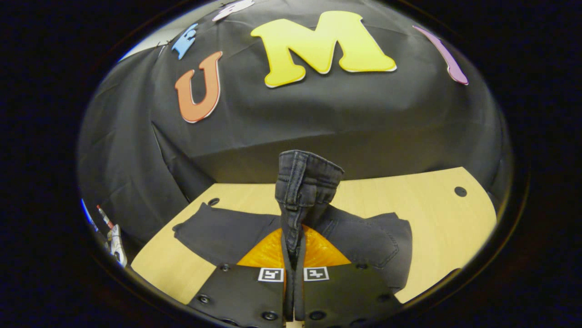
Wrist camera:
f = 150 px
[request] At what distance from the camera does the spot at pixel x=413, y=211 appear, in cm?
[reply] I'd estimate 23.3cm.
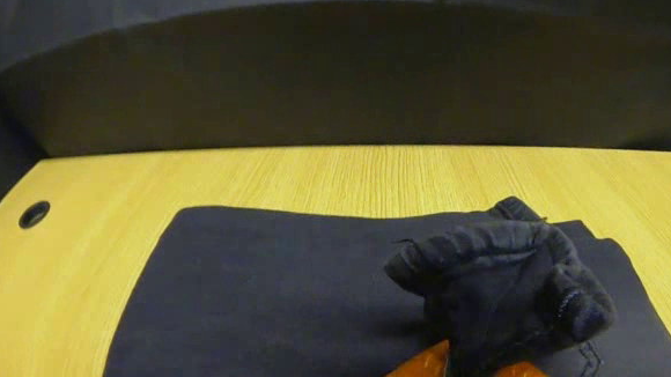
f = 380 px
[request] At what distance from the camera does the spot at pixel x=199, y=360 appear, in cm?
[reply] I'd estimate 19.2cm.
